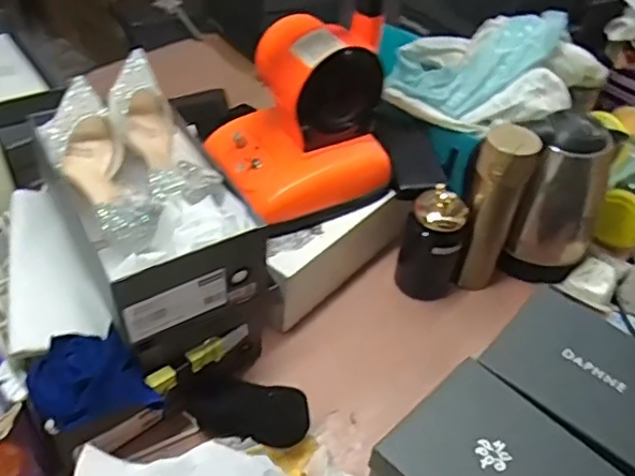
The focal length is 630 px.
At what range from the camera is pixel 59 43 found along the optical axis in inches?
101.43

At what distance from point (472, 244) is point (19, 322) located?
0.554 meters

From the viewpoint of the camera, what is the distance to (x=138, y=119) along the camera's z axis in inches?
29.83

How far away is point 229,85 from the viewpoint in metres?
1.206

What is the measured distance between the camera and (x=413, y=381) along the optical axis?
31.05 inches

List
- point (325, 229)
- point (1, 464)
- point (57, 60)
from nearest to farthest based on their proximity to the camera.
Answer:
point (1, 464)
point (325, 229)
point (57, 60)

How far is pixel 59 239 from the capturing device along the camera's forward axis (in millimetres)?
736

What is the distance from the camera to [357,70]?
72.6 centimetres

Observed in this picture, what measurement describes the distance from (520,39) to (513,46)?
17 millimetres

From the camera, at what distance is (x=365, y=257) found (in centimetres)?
86.4

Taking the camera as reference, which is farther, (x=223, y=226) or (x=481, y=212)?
(x=481, y=212)

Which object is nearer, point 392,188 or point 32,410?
point 32,410

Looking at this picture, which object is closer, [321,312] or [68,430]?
[68,430]

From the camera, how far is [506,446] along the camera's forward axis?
612 millimetres

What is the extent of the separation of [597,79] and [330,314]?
0.537m

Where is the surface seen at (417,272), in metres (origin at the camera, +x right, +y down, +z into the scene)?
(0.136, 0.047, 0.853)

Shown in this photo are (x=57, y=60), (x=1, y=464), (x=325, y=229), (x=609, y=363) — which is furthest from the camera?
(x=57, y=60)

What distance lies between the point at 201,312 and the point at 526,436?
34.3cm

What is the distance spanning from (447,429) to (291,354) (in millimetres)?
242

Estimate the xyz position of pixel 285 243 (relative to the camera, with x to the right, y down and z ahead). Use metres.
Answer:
(-0.039, 0.007, 0.774)

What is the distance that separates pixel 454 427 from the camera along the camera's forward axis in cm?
62.6

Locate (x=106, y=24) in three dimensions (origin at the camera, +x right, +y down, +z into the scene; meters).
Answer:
(-0.778, -0.790, 2.321)

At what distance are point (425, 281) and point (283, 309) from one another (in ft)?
0.684
